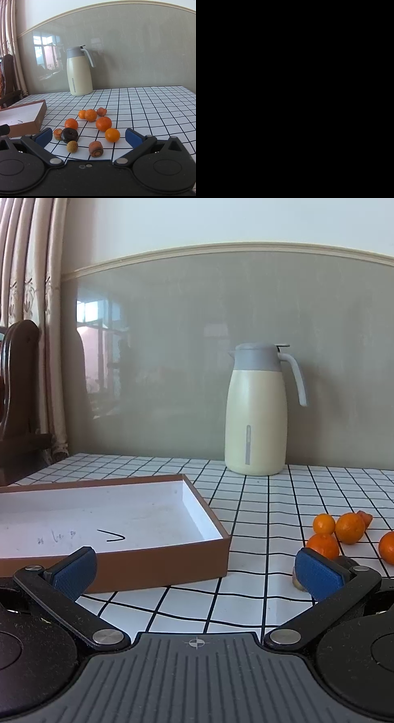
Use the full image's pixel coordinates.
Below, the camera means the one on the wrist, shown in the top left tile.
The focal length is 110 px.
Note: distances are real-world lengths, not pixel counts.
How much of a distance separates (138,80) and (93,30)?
414mm

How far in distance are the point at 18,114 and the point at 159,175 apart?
59.3cm

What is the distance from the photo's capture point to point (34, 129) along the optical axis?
0.976ft

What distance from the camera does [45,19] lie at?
639 millimetres

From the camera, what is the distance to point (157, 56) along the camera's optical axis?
1.925 feet

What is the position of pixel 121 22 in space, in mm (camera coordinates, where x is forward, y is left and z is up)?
(562, -149, 460)

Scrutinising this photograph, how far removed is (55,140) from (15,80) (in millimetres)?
816

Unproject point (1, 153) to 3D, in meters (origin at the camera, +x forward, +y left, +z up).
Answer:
(0.044, 0.060, -0.035)

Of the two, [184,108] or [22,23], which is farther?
[22,23]

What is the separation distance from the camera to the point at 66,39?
2.170 ft

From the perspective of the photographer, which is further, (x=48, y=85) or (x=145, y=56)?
(x=48, y=85)

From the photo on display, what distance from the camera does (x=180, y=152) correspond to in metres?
0.055

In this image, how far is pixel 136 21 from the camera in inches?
21.24

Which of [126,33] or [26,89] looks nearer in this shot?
[126,33]

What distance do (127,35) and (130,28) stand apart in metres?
0.052

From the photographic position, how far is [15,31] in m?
0.659

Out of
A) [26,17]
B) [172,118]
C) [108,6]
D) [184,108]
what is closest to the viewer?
[172,118]

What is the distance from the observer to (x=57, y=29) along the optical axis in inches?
25.42

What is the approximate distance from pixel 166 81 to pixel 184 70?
0.161 metres

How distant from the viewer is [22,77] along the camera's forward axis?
793 millimetres

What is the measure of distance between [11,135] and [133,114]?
42.2 centimetres

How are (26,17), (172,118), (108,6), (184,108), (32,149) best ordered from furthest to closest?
(26,17)
(108,6)
(184,108)
(172,118)
(32,149)

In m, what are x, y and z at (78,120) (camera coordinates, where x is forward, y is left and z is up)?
(0.367, 0.064, -0.075)
